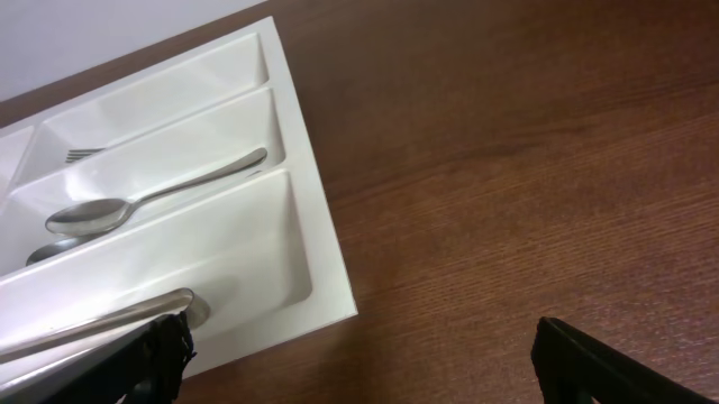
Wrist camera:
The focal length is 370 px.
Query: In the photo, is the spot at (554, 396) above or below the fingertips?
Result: below
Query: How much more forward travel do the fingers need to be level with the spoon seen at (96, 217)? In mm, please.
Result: 201 mm
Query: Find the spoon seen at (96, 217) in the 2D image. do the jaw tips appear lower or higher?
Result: lower
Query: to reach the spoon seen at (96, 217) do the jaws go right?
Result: no
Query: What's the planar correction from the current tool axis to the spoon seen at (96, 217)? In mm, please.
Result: 223 mm to the left / 69 mm down
